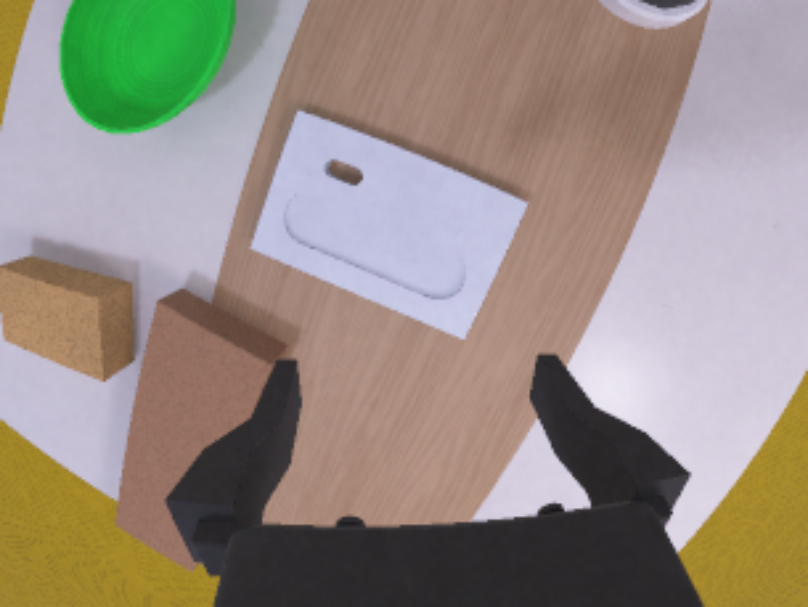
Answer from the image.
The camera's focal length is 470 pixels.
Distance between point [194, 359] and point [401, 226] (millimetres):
158
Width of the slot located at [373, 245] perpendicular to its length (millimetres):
33
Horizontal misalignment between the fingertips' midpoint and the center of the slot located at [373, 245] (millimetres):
38
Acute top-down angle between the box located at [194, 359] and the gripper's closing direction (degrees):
64
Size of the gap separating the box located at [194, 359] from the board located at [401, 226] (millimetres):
54
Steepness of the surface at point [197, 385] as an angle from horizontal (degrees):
0
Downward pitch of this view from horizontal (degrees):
72
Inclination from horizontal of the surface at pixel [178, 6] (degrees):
1
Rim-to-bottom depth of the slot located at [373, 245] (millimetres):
4
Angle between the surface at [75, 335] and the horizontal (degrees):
0
